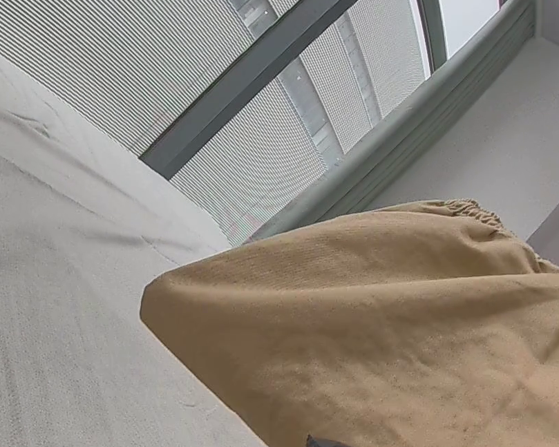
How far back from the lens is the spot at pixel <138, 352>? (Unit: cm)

33 centimeters

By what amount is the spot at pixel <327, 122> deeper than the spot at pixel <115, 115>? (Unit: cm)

58 centimeters

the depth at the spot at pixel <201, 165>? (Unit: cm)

148 centimeters

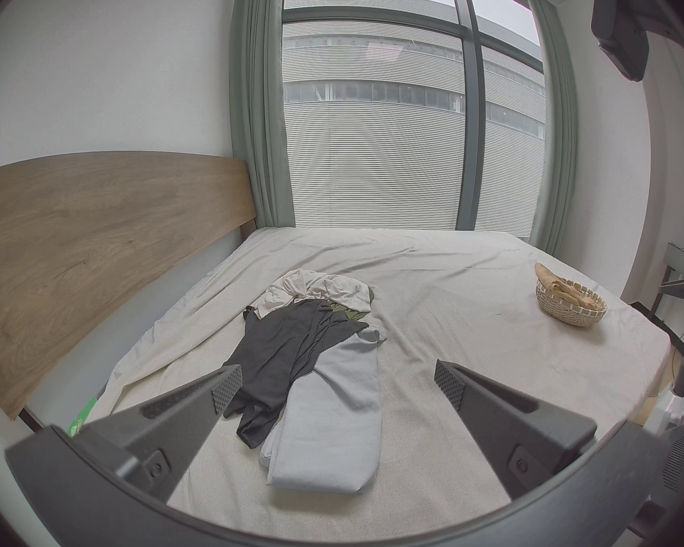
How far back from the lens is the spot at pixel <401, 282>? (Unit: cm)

72 centimeters

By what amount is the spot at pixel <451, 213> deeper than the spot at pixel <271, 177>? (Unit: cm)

33 centimeters

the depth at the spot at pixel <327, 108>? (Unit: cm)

118 centimeters

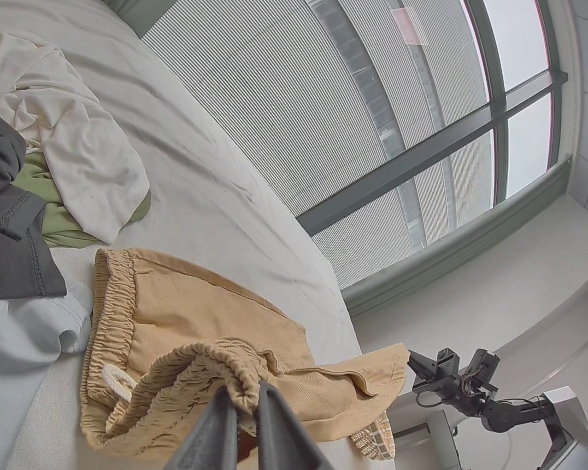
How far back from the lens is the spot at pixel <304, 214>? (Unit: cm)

159 centimeters

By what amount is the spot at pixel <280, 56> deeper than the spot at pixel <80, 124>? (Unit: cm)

81 centimeters

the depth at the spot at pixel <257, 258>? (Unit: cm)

53 centimeters

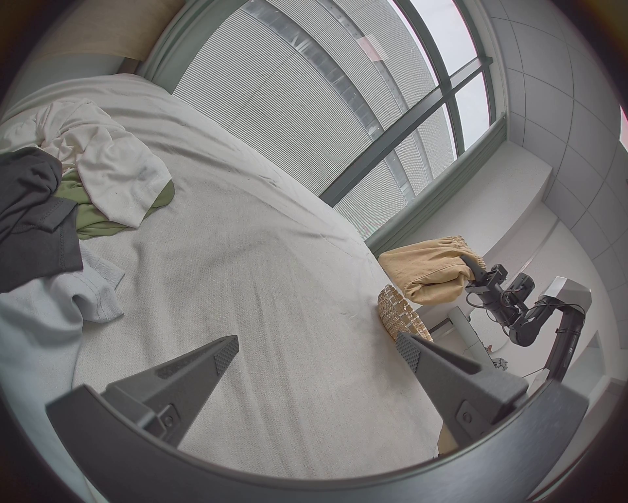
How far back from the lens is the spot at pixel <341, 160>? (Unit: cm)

127 centimeters

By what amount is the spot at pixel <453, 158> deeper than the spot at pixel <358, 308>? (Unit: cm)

102 centimeters

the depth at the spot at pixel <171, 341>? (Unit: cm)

12 centimeters

